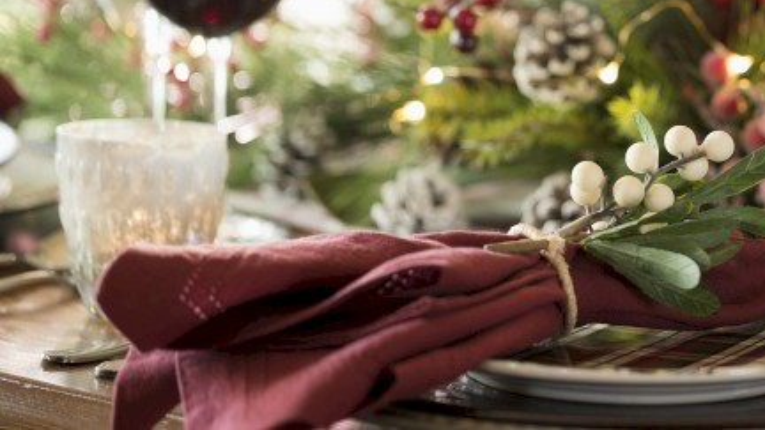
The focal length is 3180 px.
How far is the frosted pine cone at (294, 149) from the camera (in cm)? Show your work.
Edges: (299, 110), (299, 200)
Actual span ≈ 5.3 cm
Span in pixels = 200 - 110 = 90 px
Distance = focal length · actual span / span in pixels = 3180 · 5.3 / 90 = 187.3 cm
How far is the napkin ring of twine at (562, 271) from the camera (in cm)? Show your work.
Edges: (517, 224), (575, 328)
Actual span ≈ 5.0 cm
Span in pixels = √((575 - 517)² + (328 - 224)²) = 119 px
Distance = focal length · actual span / span in pixels = 3180 · 5.0 / 119 = 133.6 cm
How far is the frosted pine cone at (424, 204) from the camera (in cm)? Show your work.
Edges: (369, 210), (465, 210)
Actual span ≈ 5.3 cm
Span in pixels = 465 - 369 = 96 px
Distance = focal length · actual span / span in pixels = 3180 · 5.3 / 96 = 175.6 cm
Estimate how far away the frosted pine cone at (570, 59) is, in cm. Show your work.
Edges: (565, 0), (564, 107)
Actual span ≈ 5.9 cm
Span in pixels = √((565 - 564)² + (107 - 0)²) = 107 px
Distance = focal length · actual span / span in pixels = 3180 · 5.9 / 107 = 175.3 cm
